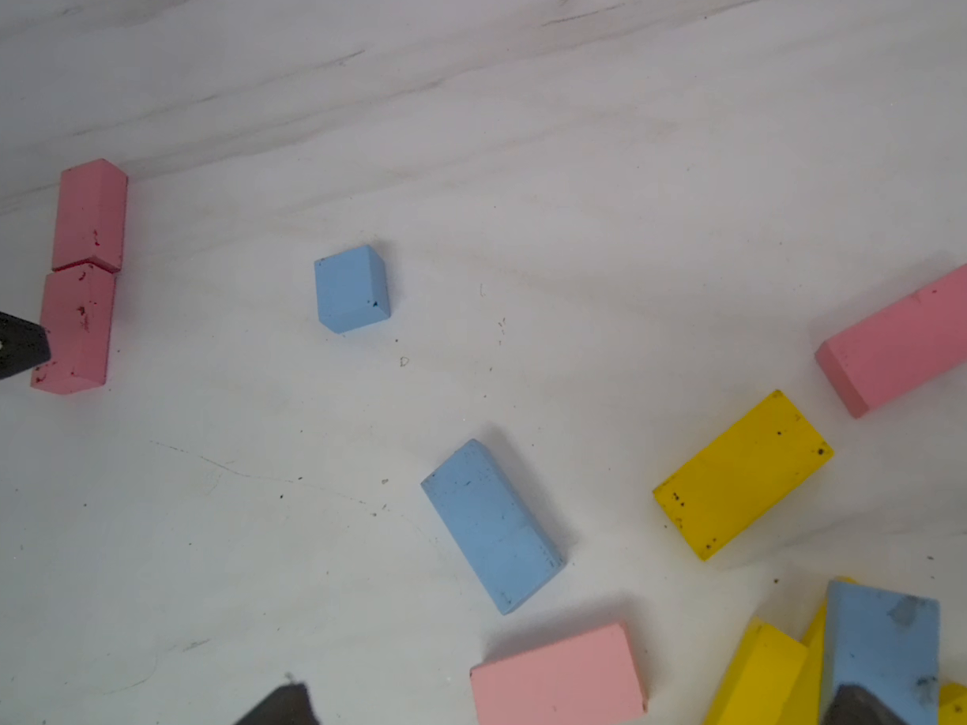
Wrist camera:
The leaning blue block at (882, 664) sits 11.9 cm from the gripper's fingertips.
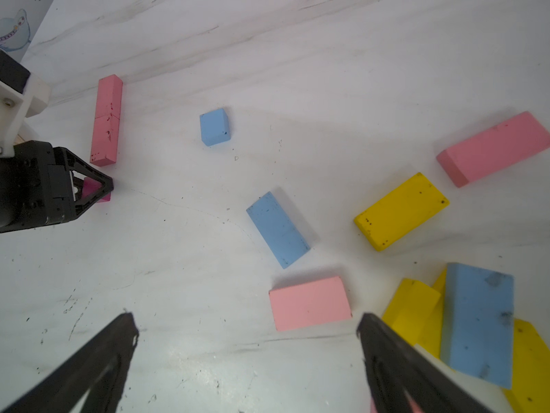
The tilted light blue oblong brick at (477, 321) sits 15.2 cm from the gripper's fingertips.
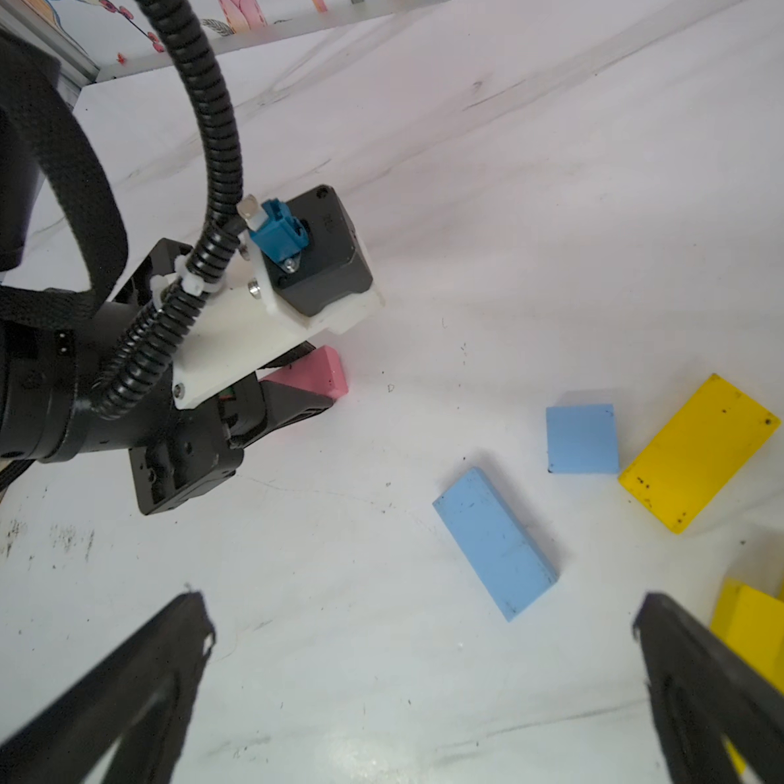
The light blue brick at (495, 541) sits 12.2 cm from the gripper's fingertips.
